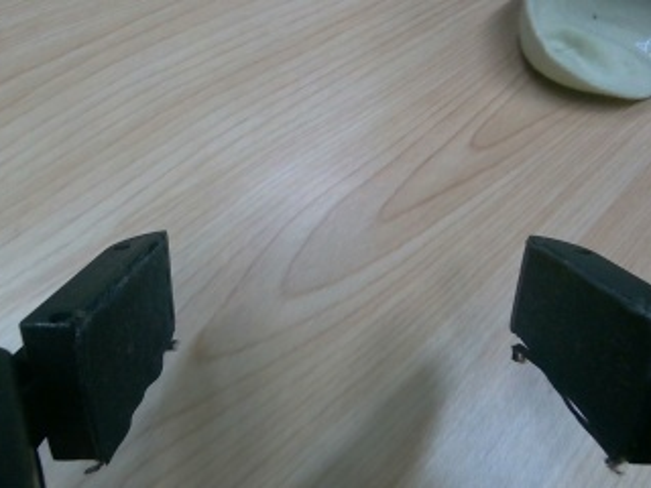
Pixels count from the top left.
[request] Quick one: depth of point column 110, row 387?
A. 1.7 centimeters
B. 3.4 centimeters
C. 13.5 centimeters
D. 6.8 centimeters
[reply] D.
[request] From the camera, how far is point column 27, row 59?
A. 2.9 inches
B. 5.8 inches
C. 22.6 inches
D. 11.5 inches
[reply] B.
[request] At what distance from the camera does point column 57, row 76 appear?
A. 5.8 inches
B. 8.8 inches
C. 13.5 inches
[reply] A.
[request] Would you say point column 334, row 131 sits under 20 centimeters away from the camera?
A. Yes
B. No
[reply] A.
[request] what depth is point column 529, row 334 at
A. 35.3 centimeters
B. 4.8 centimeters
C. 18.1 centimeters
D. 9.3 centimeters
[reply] D.
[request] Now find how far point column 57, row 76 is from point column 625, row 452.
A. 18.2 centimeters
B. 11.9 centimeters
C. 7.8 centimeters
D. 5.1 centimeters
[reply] A.
